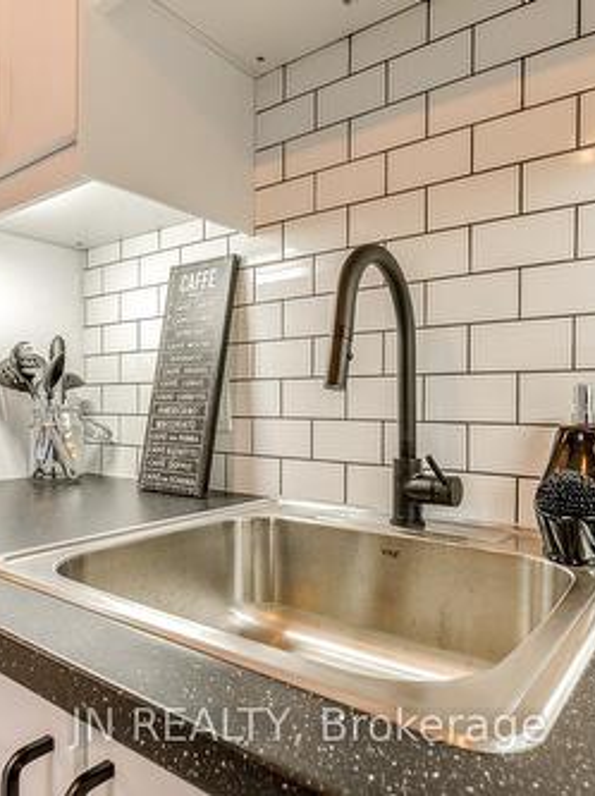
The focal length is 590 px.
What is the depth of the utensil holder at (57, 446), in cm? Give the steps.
Opposite edges: (56, 402), (56, 479)
Actual size ≈ 18.8 cm
Apparent size = 479 − 402 = 77 px
Depth = focal length × actual size ÷ apparent size = 590 × 18.8 ÷ 77 = 144.1 cm
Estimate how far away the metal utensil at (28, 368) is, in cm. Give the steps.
Opposite edges: (28, 342), (28, 393)
Actual size ≈ 12.5 cm
Apparent size = 393 − 342 = 51 px
Depth = focal length × actual size ÷ apparent size = 590 × 12.5 ÷ 51 = 144.6 cm
